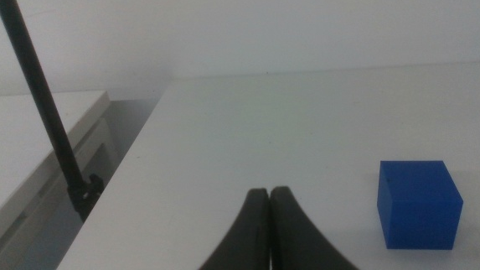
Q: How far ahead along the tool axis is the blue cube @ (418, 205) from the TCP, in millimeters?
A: 138 millimeters.
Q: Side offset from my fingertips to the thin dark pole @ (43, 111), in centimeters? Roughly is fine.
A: Left: 24 centimeters.
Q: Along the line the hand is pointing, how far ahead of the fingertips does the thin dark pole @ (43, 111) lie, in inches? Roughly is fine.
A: 11 inches.
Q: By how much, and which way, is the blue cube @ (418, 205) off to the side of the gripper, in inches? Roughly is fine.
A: Right: 4 inches.
